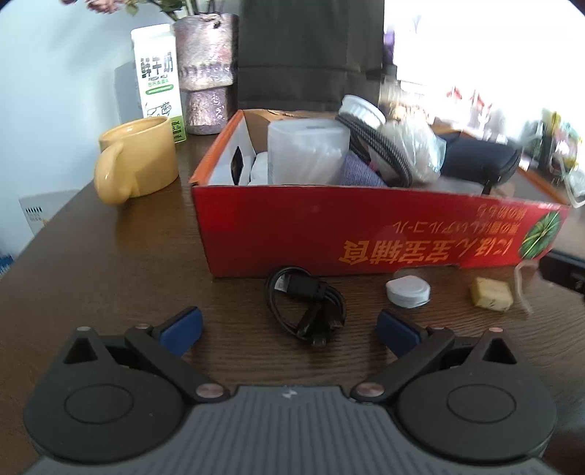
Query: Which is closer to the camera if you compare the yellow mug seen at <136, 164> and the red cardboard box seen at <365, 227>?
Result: red cardboard box
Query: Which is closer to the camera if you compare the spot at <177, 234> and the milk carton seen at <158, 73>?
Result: spot at <177, 234>
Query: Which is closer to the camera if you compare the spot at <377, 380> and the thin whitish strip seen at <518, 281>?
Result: spot at <377, 380>
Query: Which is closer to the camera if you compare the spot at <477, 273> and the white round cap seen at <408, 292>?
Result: white round cap seen at <408, 292>
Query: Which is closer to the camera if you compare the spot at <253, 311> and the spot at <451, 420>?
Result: spot at <451, 420>
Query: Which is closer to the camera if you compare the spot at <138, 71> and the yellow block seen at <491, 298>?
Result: yellow block seen at <491, 298>
